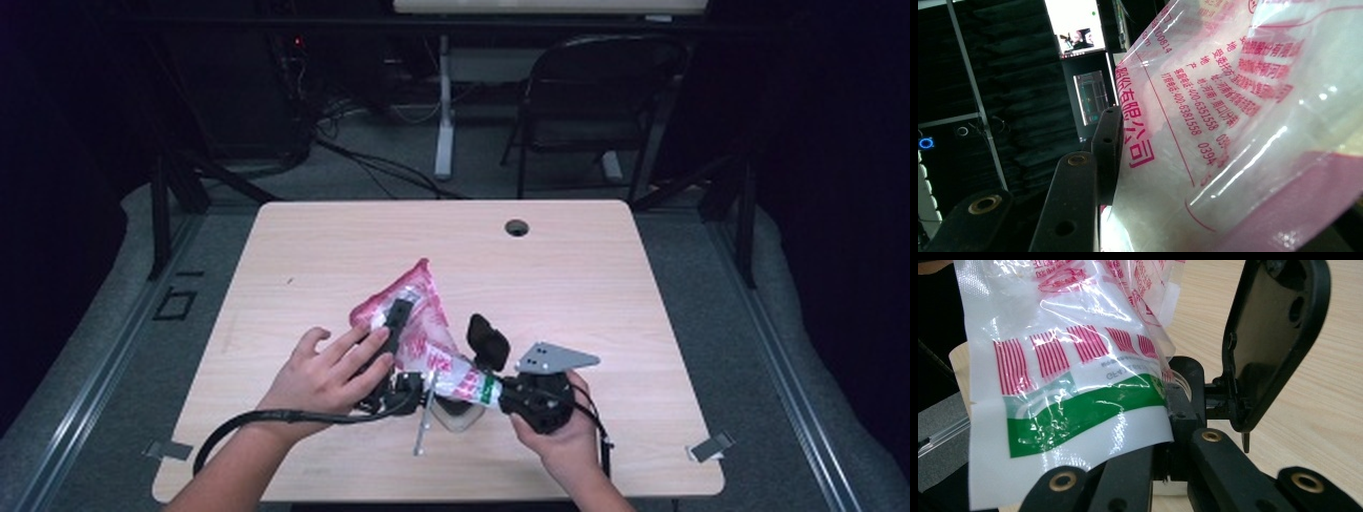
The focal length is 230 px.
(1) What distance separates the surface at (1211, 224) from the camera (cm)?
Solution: 8.0
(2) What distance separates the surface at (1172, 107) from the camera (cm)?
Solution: 13.5
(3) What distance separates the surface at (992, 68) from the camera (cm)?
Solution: 186.7
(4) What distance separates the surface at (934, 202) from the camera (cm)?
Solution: 204.0
